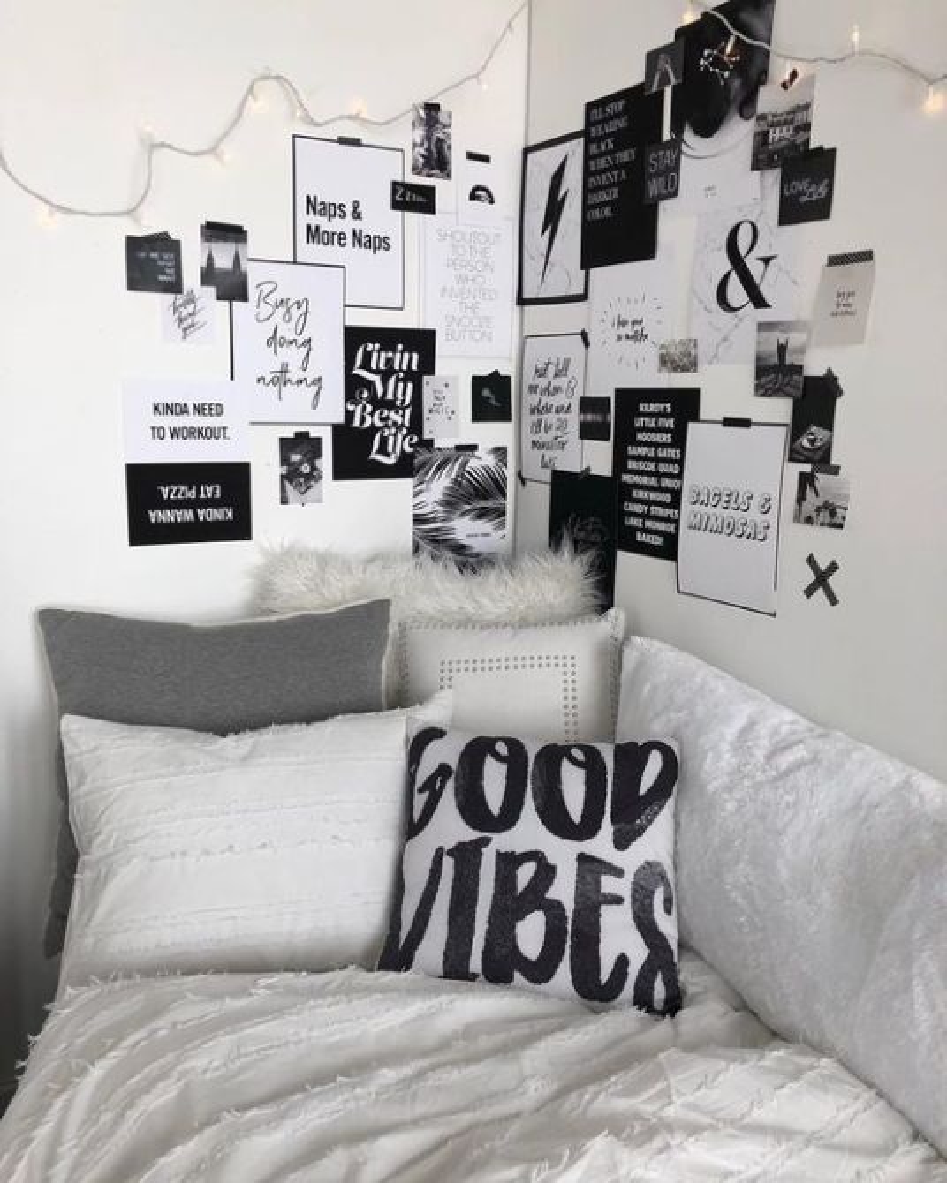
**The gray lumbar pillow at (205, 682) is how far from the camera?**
108.9 inches

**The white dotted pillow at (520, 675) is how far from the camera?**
113.4 inches

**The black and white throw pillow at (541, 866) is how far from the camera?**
98.0 inches

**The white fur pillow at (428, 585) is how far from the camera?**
119.6 inches

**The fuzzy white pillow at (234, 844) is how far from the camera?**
99.4 inches

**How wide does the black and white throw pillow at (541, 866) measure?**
17.9 inches

